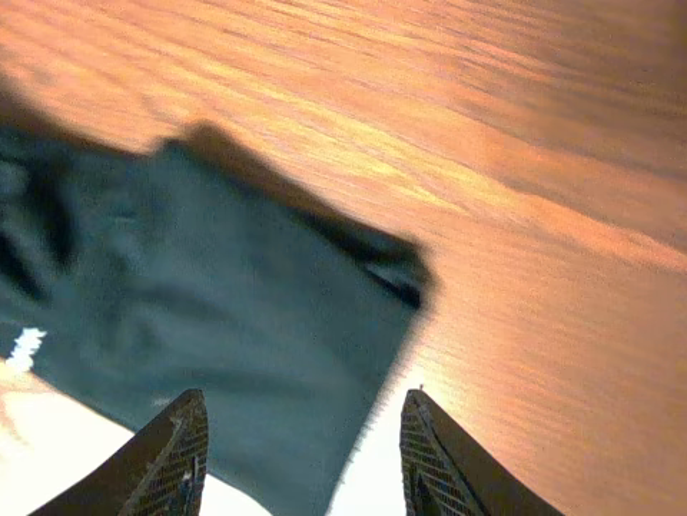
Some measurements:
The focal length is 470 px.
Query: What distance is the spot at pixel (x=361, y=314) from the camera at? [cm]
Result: 26.9 cm
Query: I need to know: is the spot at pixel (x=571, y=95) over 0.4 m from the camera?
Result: no
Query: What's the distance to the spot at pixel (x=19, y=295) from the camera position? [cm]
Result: 28.2 cm
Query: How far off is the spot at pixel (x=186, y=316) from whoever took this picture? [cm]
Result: 27.8 cm
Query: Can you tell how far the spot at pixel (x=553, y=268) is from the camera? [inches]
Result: 10.1 in
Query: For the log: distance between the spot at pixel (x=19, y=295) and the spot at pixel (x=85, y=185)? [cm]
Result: 8.3 cm
